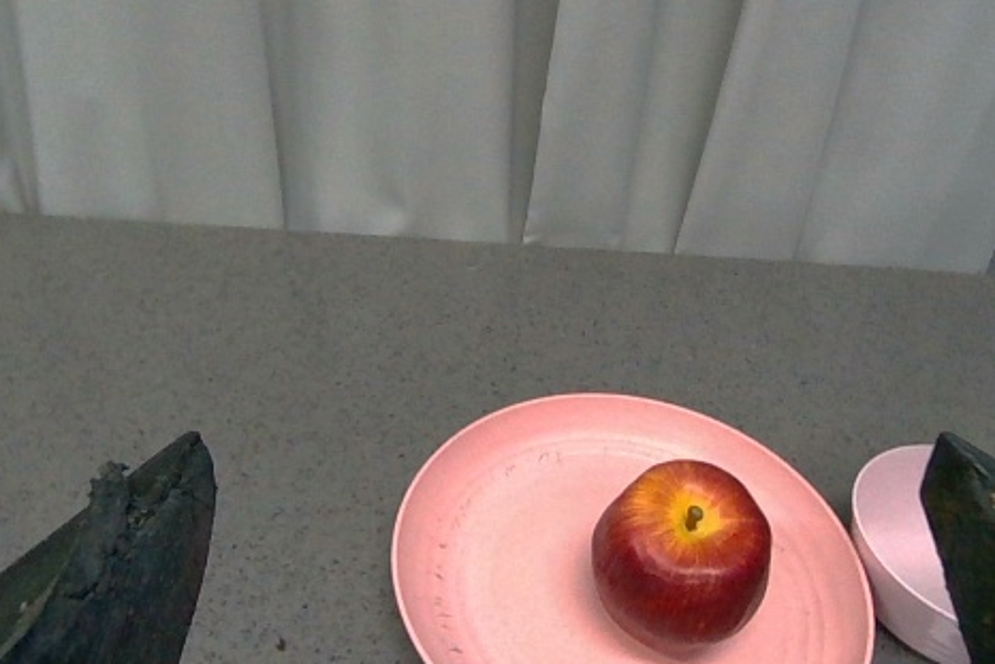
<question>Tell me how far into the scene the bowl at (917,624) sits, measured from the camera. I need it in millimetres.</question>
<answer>The camera is separated from the bowl at (917,624) by 391 millimetres.</answer>
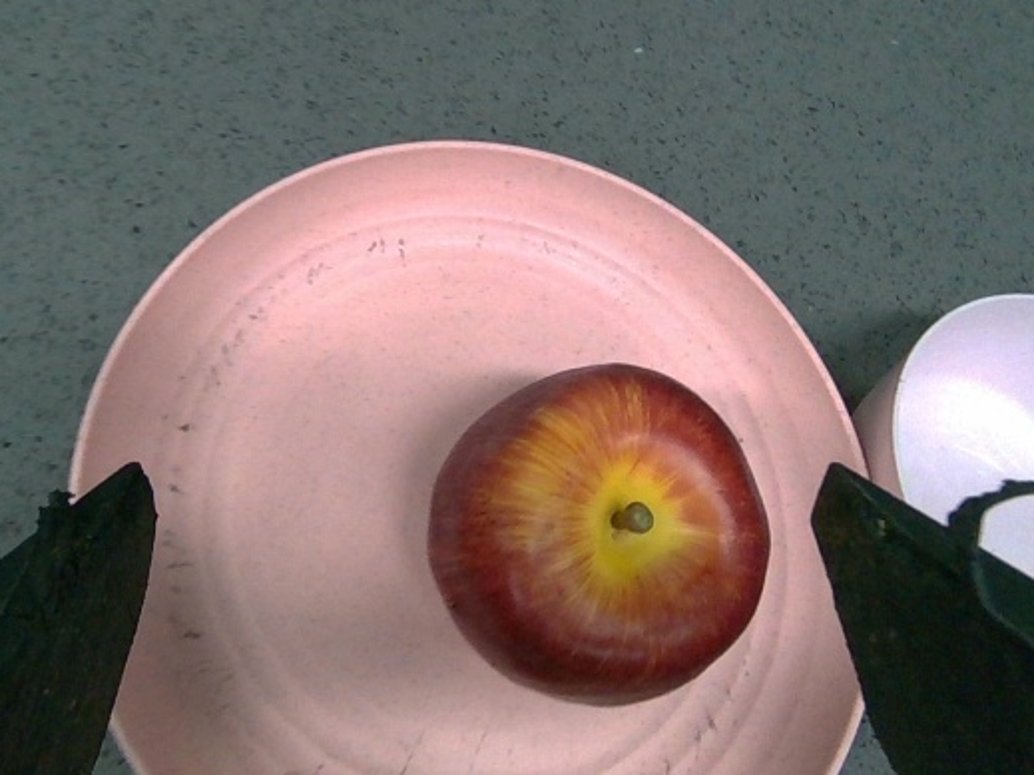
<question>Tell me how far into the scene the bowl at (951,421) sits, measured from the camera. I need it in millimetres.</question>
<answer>The camera is separated from the bowl at (951,421) by 275 millimetres.</answer>
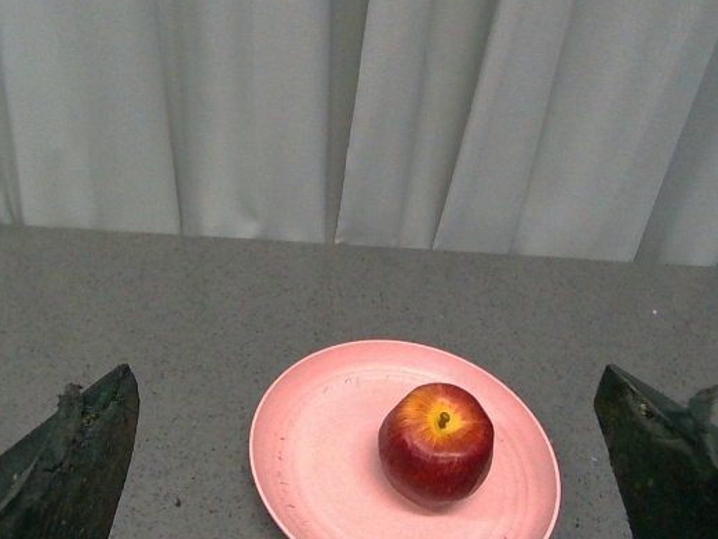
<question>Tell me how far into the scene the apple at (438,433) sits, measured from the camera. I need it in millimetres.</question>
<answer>The camera is separated from the apple at (438,433) by 362 millimetres.</answer>
